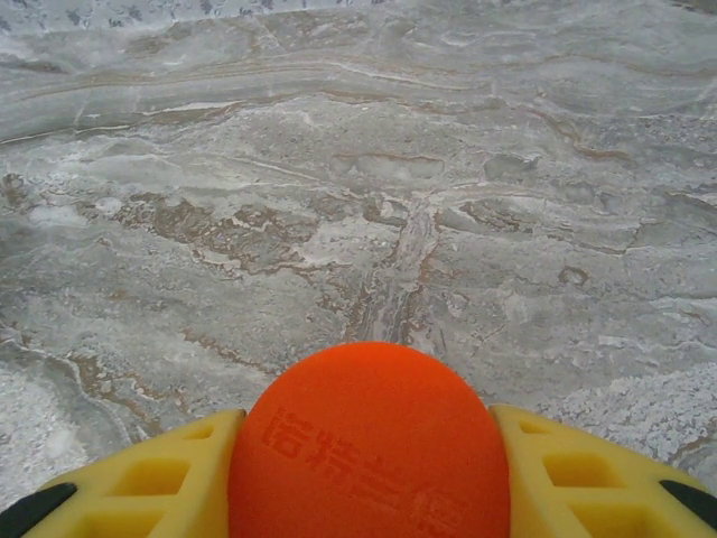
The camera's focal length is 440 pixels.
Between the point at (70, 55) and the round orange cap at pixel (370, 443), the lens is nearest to the round orange cap at pixel (370, 443).
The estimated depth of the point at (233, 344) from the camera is 21 cm.
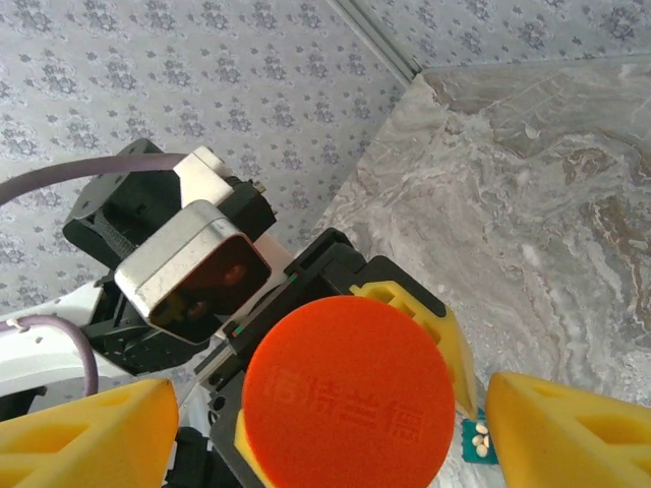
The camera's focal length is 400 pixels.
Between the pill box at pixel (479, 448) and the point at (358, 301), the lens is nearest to the point at (358, 301).
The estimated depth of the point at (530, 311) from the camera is 41 cm.
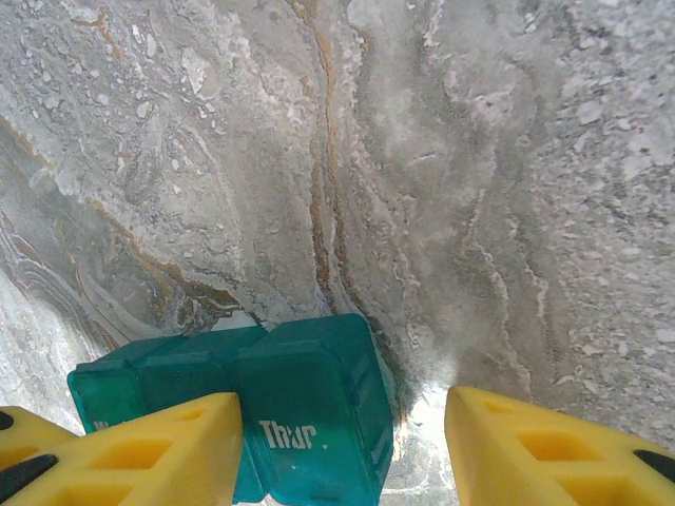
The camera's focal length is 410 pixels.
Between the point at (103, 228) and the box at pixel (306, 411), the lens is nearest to the box at pixel (306, 411).
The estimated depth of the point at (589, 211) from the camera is 8 cm.
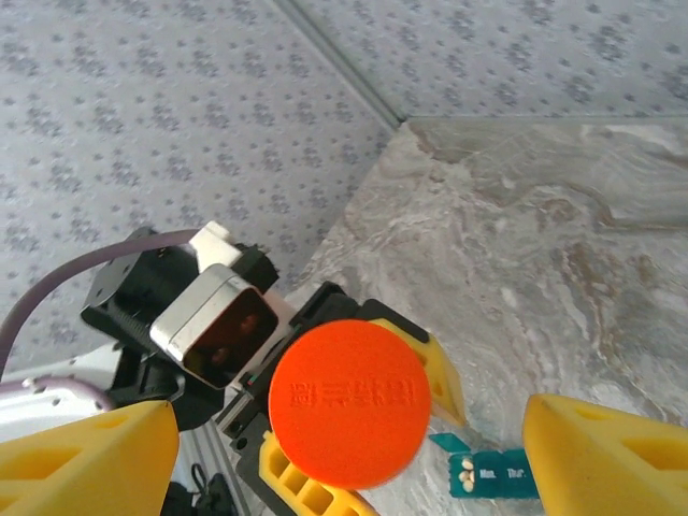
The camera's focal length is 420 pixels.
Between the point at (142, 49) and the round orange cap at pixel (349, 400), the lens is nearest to the round orange cap at pixel (349, 400).
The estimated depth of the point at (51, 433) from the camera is 7 cm.
